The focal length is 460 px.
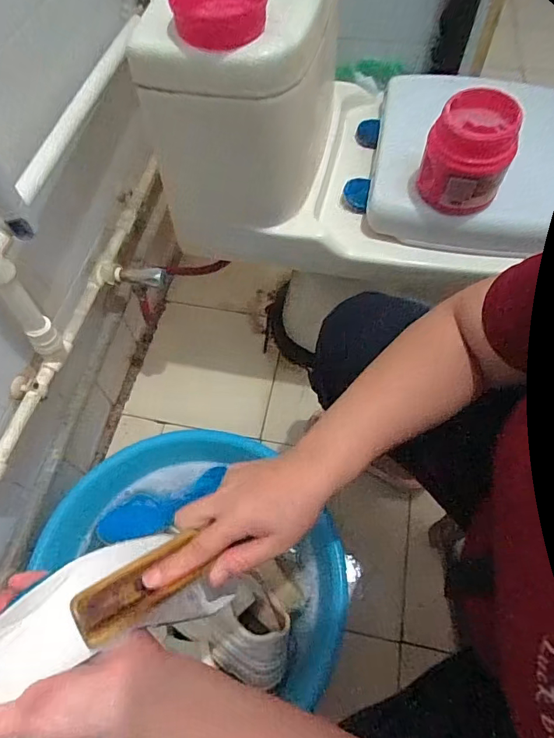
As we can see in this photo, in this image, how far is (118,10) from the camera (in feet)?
2.422

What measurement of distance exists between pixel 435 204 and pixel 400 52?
2.513 ft

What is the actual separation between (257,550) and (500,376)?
260mm

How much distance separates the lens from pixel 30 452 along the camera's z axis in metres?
0.717

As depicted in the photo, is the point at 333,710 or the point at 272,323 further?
the point at 272,323

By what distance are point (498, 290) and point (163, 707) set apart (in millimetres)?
387

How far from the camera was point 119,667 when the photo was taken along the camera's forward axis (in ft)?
0.959

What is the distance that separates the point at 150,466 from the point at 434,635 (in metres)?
0.551

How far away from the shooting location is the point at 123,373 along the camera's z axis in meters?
0.970

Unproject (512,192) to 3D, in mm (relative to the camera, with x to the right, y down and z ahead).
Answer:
(289, -217, 562)

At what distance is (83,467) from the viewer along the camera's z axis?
0.892 m

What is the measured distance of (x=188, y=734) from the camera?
27.0 cm

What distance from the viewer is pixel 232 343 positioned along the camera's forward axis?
1052 millimetres

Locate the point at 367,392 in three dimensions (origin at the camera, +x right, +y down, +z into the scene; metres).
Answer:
(0.080, 0.020, 0.408)

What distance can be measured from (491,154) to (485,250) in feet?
0.434

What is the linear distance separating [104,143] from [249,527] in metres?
0.696

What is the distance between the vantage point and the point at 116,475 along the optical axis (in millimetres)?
759

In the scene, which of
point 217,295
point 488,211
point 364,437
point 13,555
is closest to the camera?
point 364,437

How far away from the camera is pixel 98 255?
755 mm

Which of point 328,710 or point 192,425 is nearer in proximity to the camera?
point 328,710

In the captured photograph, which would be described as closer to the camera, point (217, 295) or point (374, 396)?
point (374, 396)

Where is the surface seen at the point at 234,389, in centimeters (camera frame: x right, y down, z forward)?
(-9.3, 4.5, 100.0)

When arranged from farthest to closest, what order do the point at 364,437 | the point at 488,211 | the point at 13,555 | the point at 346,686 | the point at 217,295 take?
the point at 217,295, the point at 346,686, the point at 13,555, the point at 488,211, the point at 364,437
